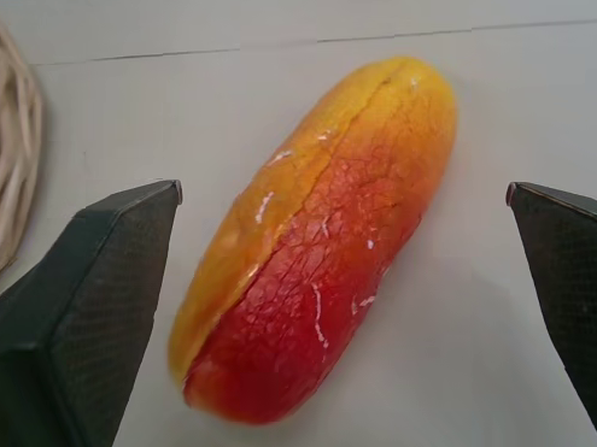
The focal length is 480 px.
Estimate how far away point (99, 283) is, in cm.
6.4
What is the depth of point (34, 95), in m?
0.18
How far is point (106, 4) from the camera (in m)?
0.25
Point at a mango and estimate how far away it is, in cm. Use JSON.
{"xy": [325, 231], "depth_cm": 11.1}
